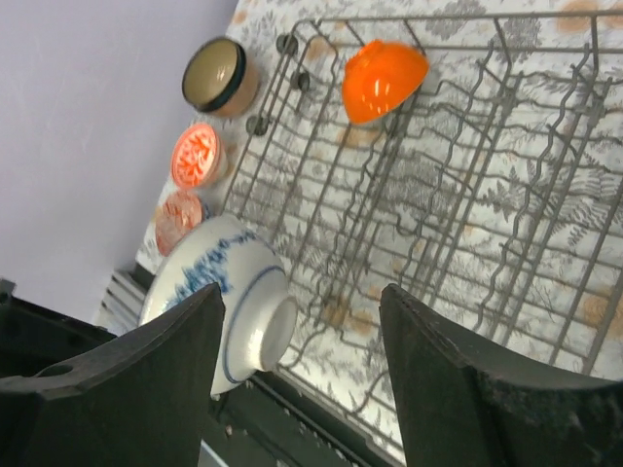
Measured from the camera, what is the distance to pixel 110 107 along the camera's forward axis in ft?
2.490

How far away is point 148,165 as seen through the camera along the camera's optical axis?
848 millimetres

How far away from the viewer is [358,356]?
1.687 feet

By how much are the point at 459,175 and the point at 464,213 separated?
0.049 metres

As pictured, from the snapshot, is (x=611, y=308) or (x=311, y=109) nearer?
(x=611, y=308)

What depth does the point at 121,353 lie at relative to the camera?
82 mm

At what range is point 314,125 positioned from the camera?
2.083ft

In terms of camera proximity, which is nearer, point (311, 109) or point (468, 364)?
point (468, 364)

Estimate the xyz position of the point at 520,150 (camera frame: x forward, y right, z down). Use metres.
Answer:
(0.459, 0.226, -0.090)

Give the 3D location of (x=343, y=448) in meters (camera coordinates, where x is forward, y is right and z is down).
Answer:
(0.502, 0.038, 0.258)

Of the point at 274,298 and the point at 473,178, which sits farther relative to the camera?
the point at 473,178

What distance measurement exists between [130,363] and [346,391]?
476 mm

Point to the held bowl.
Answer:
(227,292)

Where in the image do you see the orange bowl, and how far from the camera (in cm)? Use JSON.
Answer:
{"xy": [383, 79], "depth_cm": 48.7}

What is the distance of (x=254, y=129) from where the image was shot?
0.675m

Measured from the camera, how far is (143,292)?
79.3 cm

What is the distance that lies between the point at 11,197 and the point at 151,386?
770 mm

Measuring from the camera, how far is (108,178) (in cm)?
79.8

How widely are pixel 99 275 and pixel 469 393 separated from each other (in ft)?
2.973
